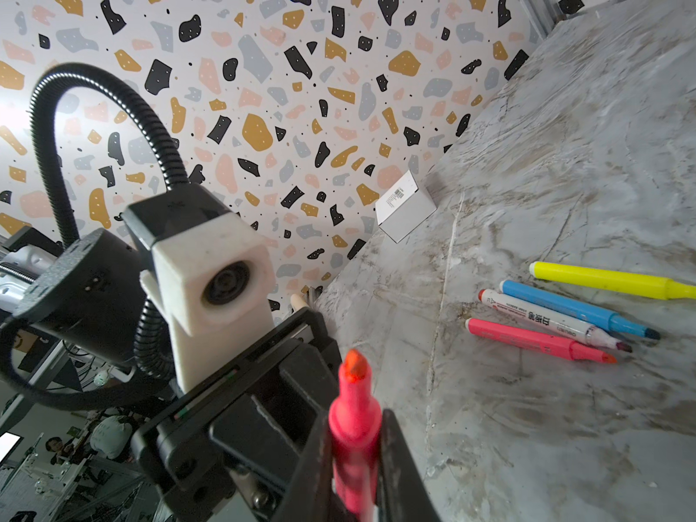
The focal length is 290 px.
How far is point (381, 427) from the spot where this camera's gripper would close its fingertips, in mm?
19

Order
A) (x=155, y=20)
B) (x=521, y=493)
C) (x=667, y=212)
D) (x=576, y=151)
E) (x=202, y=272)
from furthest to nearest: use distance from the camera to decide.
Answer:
(x=155, y=20) > (x=576, y=151) > (x=667, y=212) > (x=521, y=493) > (x=202, y=272)

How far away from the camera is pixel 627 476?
17.0 cm

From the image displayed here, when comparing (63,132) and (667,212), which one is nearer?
(667,212)

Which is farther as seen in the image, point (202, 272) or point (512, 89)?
point (512, 89)

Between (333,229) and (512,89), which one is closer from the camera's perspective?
(512,89)

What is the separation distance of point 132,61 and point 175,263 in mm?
639

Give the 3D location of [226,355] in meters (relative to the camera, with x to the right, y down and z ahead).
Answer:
(-0.059, 0.043, 0.144)

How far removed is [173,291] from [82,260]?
95 millimetres

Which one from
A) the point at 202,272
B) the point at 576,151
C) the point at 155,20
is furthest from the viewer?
the point at 155,20

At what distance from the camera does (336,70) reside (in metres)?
0.567

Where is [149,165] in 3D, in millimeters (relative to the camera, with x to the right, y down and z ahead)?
(-392, -178, 591)

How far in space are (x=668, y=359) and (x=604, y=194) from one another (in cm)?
15.7

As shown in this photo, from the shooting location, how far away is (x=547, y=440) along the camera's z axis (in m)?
0.208

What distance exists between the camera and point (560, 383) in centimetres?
22.1

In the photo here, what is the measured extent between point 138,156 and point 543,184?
693 millimetres

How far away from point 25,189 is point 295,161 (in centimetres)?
50.9

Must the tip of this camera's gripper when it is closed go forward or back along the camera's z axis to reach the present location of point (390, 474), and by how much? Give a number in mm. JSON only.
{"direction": "back", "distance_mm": 32}

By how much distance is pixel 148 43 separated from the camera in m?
0.520

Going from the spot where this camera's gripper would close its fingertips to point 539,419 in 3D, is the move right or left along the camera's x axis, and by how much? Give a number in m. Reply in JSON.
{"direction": "right", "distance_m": 0.143}

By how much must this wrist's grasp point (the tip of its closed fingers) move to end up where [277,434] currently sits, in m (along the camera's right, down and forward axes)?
(-0.031, 0.014, 0.022)

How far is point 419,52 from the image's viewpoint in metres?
0.571

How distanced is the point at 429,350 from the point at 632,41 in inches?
17.47

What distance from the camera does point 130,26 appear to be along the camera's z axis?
50.9 cm

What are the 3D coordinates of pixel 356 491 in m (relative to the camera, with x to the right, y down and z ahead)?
(0.002, 0.047, 0.065)

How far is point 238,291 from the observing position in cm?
10.7

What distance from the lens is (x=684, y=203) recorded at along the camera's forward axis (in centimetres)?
22.1
